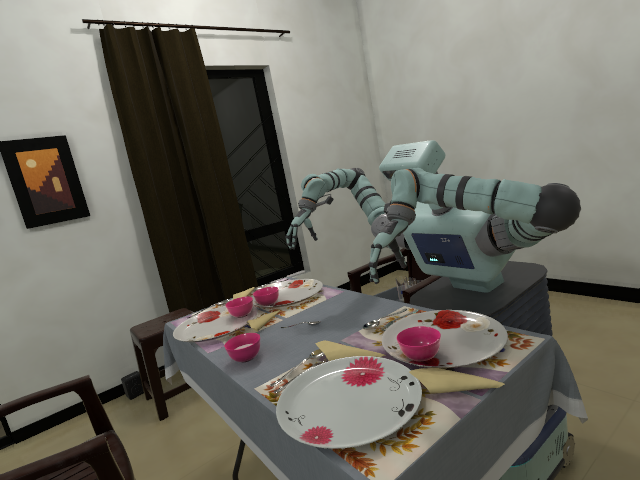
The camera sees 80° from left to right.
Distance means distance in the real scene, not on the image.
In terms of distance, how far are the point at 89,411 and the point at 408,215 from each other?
139.9cm

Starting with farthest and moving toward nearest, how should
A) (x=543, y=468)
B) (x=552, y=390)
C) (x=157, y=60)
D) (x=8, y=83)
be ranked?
(x=157, y=60) → (x=8, y=83) → (x=543, y=468) → (x=552, y=390)

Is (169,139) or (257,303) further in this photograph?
(169,139)

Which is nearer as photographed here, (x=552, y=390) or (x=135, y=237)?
(x=552, y=390)

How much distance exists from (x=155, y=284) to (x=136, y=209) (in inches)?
20.87

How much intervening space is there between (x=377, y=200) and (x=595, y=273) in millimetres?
2070

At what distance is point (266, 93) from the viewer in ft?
10.537

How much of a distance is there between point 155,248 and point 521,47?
2.828 meters

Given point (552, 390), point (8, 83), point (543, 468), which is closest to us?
point (552, 390)

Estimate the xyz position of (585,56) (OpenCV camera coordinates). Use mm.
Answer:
(1627, -1125, 2343)

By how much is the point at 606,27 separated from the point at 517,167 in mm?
951

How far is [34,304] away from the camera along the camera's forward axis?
2263 mm

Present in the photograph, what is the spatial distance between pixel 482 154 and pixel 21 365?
11.283 feet

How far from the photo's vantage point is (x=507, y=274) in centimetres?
136.4

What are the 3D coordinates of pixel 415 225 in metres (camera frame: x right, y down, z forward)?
(0.310, -0.047, 1.243)

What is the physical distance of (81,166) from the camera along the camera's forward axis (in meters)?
2.373

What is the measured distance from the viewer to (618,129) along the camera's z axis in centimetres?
231.0

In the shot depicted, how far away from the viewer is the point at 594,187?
97.91 inches

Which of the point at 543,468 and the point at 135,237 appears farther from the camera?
the point at 135,237

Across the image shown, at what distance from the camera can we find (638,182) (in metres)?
2.301

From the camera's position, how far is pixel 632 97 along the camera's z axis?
2.220 metres

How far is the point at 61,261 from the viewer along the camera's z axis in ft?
7.653

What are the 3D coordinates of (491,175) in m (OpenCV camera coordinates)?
(1.352, -0.509, 3.014)
